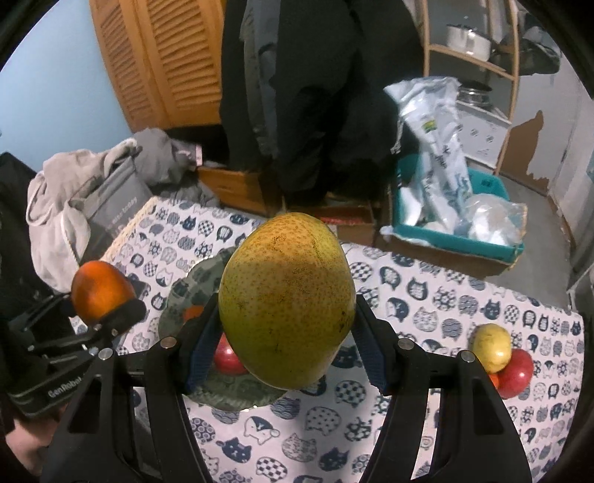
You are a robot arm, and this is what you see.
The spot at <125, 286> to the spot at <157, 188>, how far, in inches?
29.3 inches
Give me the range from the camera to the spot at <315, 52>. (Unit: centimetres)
33.2 centimetres
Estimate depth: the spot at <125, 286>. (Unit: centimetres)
14.2 centimetres
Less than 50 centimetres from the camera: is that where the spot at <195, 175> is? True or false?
false
